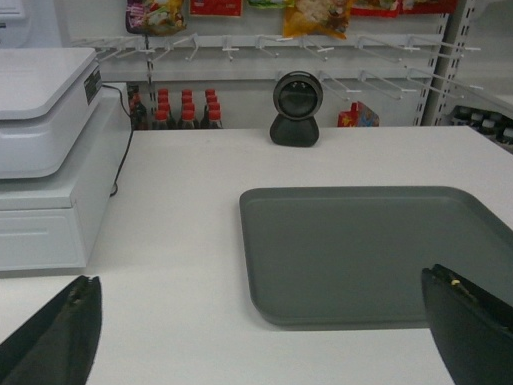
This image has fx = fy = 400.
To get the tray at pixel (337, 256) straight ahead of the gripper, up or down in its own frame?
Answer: In the gripper's frame, the vertical direction toward the tray at pixel (337, 256) is down.
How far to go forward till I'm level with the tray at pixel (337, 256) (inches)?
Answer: The fingertips would draw even with the tray at pixel (337, 256) after a forward move of 11.9 inches.
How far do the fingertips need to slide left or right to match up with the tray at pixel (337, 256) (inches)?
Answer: With respect to the gripper tips, the lateral displacement of the tray at pixel (337, 256) is 5.1 inches right.
